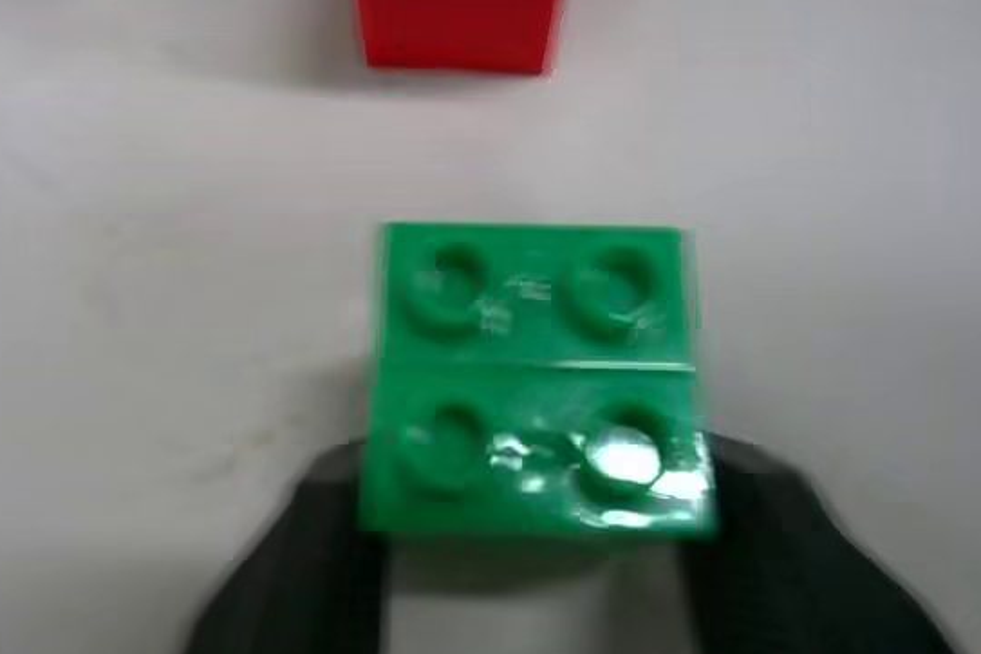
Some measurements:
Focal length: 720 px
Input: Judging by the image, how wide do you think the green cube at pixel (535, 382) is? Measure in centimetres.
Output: Somewhere near 3 cm.
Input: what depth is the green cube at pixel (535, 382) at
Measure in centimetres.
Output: Approximately 8 cm.
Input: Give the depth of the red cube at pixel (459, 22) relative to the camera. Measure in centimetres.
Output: The camera is 10 cm from the red cube at pixel (459, 22).
